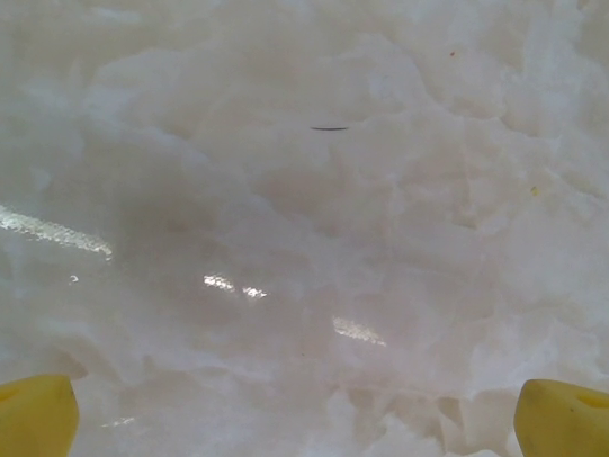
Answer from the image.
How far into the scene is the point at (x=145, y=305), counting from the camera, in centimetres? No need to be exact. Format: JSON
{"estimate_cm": 14}
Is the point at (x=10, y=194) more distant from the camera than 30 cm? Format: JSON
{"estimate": false}
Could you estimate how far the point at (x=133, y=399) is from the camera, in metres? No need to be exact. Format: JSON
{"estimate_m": 0.13}
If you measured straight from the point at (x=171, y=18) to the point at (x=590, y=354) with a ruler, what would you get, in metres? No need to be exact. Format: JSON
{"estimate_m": 0.21}
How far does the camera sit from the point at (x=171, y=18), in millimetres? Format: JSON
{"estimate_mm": 140}
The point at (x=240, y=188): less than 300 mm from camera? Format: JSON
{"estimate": true}
